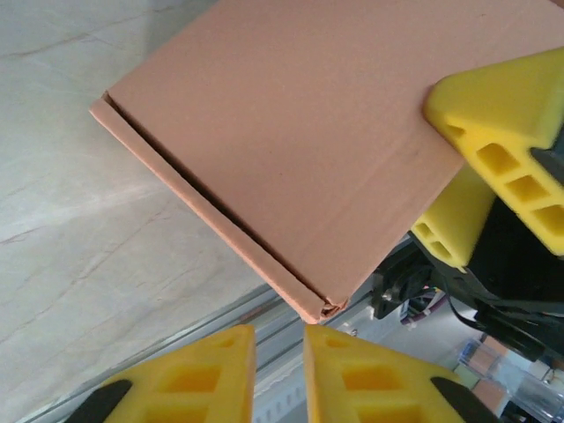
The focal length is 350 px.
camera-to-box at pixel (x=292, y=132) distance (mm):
106
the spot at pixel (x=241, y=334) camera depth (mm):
82
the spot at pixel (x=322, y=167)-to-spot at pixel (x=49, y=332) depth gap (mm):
54
